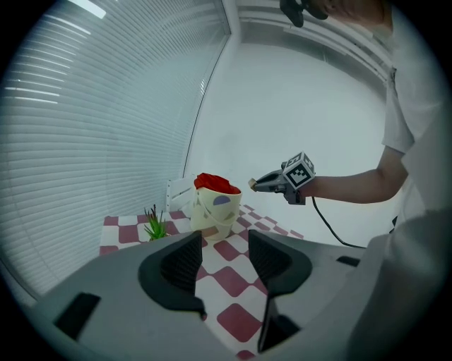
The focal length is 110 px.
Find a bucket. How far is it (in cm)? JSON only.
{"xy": [215, 209], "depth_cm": 32.9}
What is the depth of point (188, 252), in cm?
7.3
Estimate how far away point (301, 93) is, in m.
0.68
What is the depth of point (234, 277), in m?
0.23
